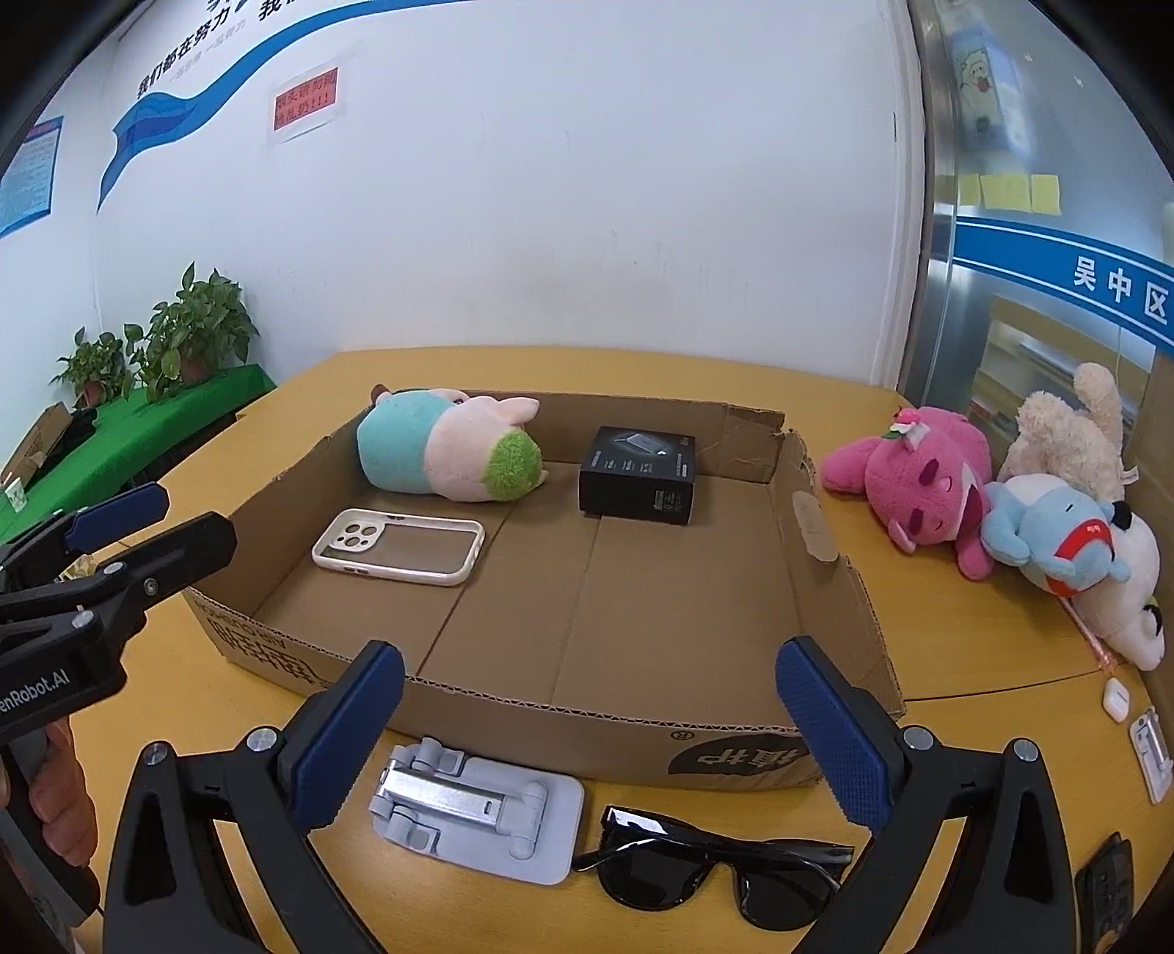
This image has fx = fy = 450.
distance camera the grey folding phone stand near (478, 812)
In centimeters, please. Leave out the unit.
17.7

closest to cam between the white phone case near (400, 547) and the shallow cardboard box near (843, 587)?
shallow cardboard box

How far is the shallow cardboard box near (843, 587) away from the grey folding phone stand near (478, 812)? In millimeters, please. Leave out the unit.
244

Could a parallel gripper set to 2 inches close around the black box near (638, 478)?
nope

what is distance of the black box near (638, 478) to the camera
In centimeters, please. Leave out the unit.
37.5

